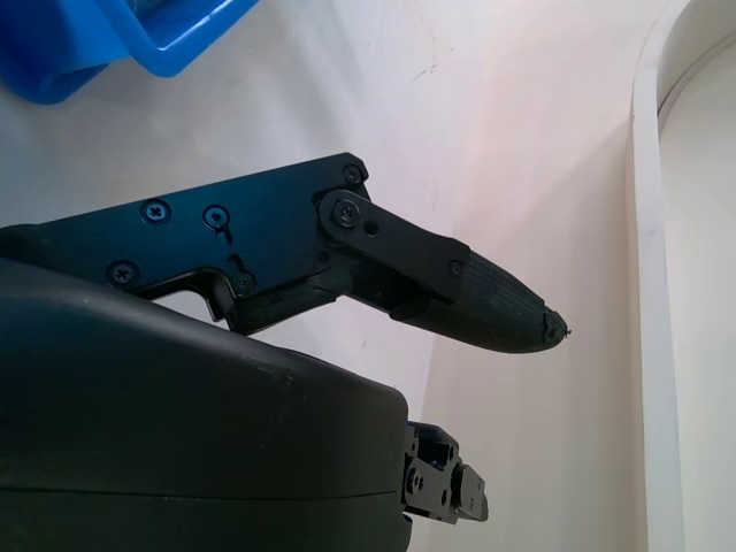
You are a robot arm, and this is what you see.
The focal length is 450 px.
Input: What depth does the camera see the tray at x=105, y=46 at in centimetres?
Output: About 14.5 centimetres.
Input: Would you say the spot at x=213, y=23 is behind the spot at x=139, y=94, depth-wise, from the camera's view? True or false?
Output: False.
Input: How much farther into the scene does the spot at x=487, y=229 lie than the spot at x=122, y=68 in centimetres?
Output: About 34.2 centimetres.
